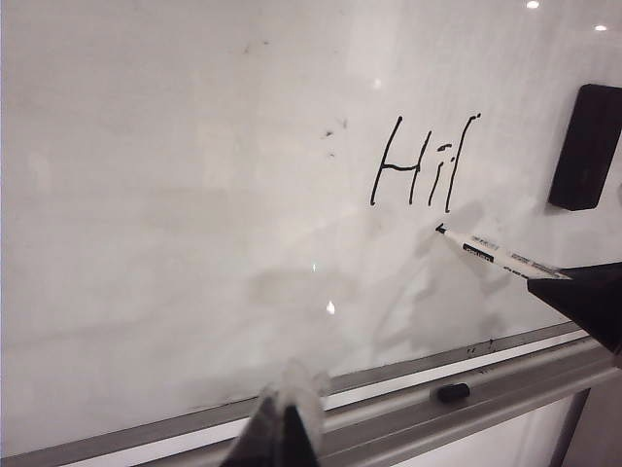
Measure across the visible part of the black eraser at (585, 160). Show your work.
Actual size ≈ 12.7 cm
Edges: (571, 210), (607, 85)
Size in the image = sqrt((607 - 571)^2 + (210 - 85)^2) = 130 px
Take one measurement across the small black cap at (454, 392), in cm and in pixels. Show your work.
Actual size ≈ 3.9 cm
Edges: (434, 395), (469, 391)
Size in the image = sqrt((469 - 434)^2 + (395 - 391)^2) = 35 px
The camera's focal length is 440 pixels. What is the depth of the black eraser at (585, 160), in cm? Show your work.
Distance = focal length * actual size / size in the image = 440 * 12.7 / 130 = 43.0 cm
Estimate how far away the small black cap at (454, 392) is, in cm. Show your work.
Distance = focal length * actual size / size in the image = 440 * 3.9 / 35 = 49.0 cm
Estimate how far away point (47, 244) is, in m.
0.258
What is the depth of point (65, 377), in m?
0.294
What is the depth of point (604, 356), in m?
0.605
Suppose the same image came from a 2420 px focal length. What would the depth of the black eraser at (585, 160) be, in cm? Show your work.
Distance = focal length * actual size / size in the image = 2420 * 12.7 / 130 = 236.4 cm
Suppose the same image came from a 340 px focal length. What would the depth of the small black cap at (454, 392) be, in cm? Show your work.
Distance = focal length * actual size / size in the image = 340 * 3.9 / 35 = 37.9 cm
